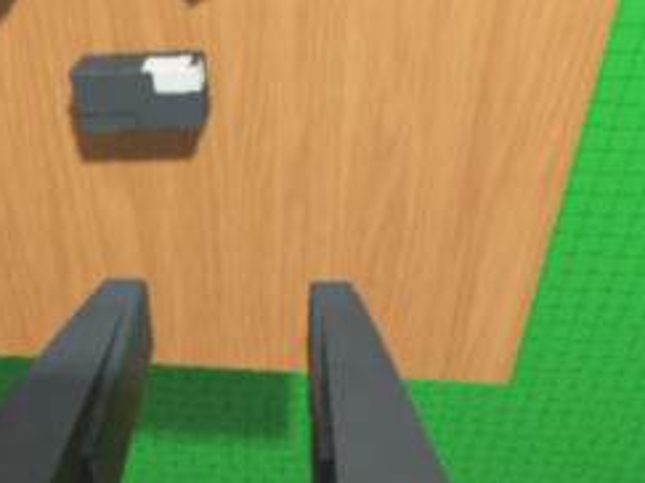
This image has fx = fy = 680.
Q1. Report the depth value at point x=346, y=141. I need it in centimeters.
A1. 44.2

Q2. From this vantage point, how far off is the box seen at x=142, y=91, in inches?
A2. 15.2

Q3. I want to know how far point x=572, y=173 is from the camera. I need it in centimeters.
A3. 120.0

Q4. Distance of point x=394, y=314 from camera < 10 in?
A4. no

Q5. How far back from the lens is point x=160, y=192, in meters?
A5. 0.466

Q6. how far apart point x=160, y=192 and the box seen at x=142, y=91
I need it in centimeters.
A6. 9.6

